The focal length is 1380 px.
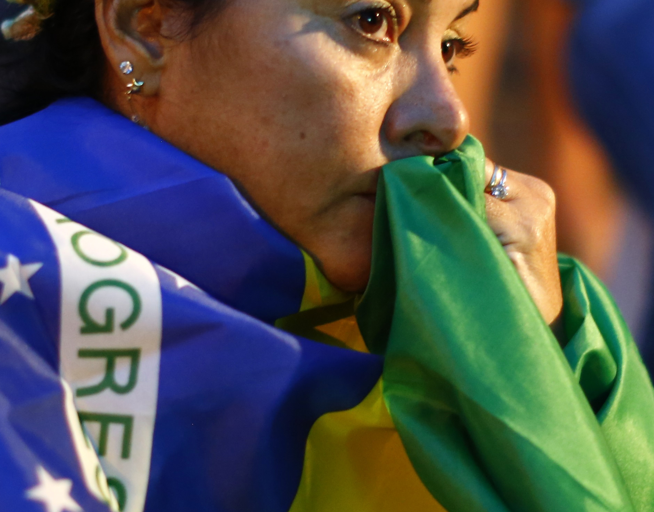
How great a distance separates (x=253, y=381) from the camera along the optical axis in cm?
124

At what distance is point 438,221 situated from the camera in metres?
1.31

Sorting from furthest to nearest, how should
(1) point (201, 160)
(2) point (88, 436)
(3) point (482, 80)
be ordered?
(3) point (482, 80) > (1) point (201, 160) > (2) point (88, 436)

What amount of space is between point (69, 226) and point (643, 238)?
1.43m

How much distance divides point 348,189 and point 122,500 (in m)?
0.39

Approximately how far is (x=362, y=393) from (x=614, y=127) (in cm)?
122

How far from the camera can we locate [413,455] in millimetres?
1222

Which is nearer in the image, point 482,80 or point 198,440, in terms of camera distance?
point 198,440

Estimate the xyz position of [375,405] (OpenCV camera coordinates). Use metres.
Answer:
(0.04, 0.14, 1.28)

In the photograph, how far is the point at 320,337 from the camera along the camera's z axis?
4.62 feet

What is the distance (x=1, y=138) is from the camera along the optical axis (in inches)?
53.2

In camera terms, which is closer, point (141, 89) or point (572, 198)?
point (141, 89)

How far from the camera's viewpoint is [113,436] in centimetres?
119

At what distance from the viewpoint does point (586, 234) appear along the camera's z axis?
10.7 feet

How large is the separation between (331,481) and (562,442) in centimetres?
22

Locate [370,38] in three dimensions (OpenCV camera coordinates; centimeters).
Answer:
(4, -22, 138)

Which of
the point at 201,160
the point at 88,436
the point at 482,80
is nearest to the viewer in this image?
the point at 88,436

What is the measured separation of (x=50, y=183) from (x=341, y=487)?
39 centimetres

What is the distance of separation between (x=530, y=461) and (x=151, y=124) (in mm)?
558

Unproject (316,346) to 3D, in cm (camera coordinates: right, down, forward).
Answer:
(-1, 8, 129)

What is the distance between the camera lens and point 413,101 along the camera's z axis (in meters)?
1.39

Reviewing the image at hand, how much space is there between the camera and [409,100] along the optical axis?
4.55ft

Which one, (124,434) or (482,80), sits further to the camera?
(482,80)
